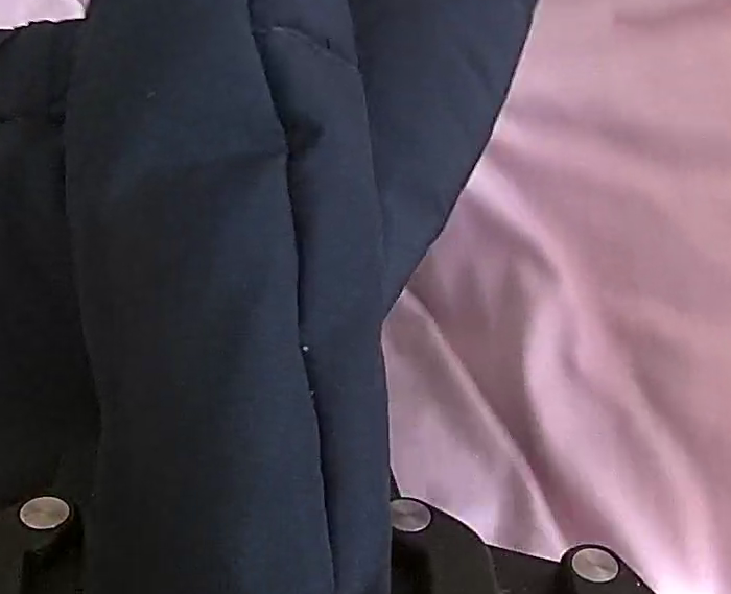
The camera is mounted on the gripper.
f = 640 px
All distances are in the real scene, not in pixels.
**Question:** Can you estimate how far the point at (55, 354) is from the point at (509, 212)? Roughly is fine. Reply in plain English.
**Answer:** It's about 21 cm.

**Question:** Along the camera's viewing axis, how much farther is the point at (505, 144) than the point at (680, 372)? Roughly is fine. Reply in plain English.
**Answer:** I'd say 7 cm.

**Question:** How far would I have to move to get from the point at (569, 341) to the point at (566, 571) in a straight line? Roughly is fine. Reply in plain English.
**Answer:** Approximately 18 cm.

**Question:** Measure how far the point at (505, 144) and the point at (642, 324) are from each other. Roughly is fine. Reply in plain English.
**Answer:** Around 11 cm.

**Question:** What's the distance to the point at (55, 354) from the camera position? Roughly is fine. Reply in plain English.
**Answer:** Around 12 cm.

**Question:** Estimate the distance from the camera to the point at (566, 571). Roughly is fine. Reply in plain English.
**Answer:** Close to 8 cm.

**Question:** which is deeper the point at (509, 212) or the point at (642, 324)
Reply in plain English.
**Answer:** The point at (509, 212).

